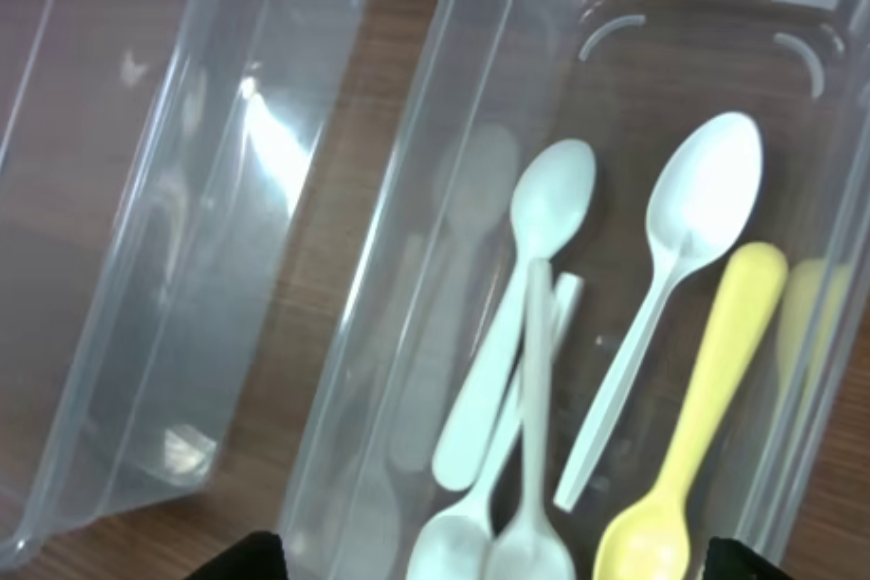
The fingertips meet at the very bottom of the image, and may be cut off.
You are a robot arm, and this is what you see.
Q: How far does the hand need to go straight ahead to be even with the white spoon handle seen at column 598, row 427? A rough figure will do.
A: 15 cm
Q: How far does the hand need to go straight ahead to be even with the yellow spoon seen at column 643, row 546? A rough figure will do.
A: 11 cm
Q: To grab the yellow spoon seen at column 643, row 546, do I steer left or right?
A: right
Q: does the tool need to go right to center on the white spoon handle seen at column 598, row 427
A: yes
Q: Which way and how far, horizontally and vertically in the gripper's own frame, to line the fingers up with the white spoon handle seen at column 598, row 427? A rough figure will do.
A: right: 4 cm, then down: 7 cm
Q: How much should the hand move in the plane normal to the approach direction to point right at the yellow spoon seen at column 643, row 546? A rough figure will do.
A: right: 6 cm, then down: 10 cm
